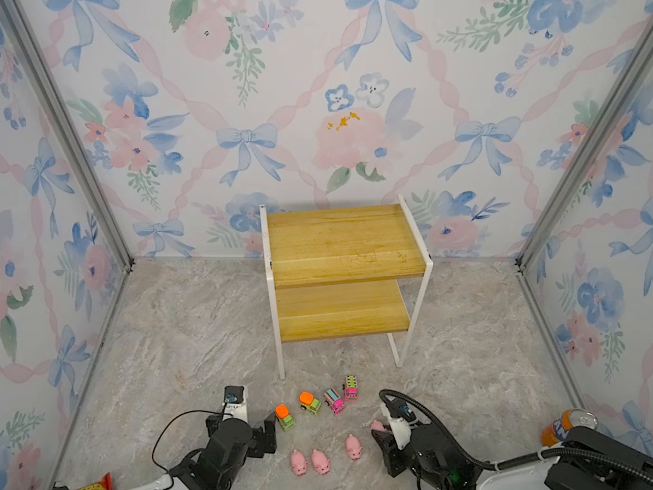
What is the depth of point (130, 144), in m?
0.98
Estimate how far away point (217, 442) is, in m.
0.66
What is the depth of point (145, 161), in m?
1.02
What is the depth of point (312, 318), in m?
0.90
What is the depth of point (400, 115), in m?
0.93
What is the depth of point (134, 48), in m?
0.83
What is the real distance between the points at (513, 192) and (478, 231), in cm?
14.4
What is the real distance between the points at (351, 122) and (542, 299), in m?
0.73
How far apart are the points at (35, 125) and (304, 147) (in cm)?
57.4
